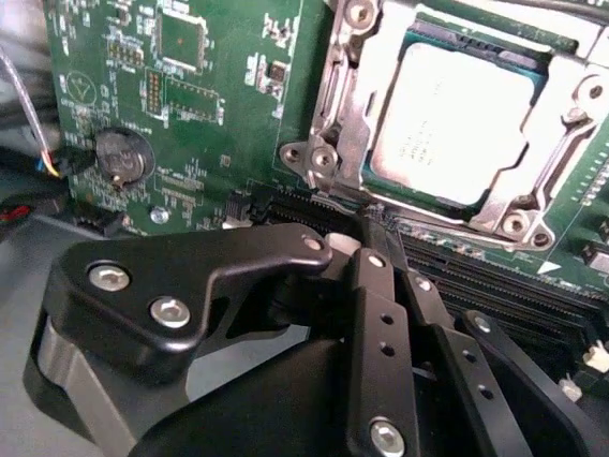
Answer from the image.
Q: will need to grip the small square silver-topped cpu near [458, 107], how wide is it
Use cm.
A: 4.3cm.
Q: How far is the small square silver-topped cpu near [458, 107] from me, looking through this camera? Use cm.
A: 12.6cm.
